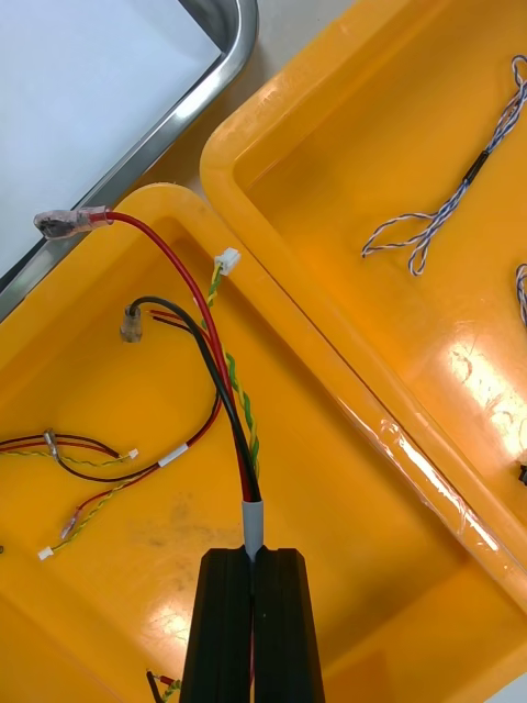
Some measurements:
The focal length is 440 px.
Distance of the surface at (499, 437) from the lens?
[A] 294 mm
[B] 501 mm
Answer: A
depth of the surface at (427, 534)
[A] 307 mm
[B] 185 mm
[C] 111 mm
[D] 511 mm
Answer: A
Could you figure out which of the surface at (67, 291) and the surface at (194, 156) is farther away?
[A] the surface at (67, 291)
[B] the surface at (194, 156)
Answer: B
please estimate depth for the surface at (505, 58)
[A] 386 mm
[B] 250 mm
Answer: B
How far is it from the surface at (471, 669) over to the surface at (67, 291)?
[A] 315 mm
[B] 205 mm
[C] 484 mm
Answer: A
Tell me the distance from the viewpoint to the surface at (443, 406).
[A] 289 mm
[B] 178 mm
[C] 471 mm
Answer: A
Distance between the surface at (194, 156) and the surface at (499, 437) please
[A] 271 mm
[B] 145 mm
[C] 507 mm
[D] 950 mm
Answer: A
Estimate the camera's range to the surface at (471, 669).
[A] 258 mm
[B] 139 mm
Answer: A
